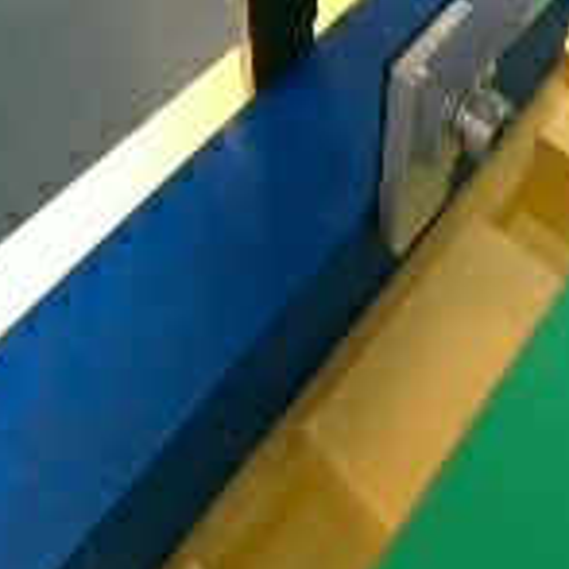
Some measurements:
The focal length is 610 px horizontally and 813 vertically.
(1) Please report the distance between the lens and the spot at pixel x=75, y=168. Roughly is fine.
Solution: about 27 cm
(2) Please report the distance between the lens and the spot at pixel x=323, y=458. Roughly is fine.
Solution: about 14 cm
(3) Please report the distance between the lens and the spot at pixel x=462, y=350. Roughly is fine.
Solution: about 15 cm
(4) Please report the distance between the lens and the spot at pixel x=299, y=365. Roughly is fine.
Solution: about 15 cm
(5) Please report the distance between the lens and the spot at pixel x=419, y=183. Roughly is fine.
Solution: about 13 cm
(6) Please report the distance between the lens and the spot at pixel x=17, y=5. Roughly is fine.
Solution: about 34 cm
